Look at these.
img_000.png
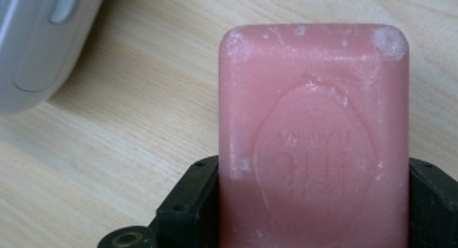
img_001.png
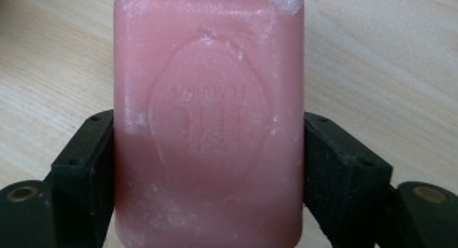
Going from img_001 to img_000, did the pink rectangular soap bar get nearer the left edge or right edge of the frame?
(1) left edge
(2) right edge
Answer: (2)
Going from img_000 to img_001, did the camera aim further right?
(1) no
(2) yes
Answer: (2)
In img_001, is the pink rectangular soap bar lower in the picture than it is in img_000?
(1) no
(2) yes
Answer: (1)
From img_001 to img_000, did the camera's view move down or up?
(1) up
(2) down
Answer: (1)
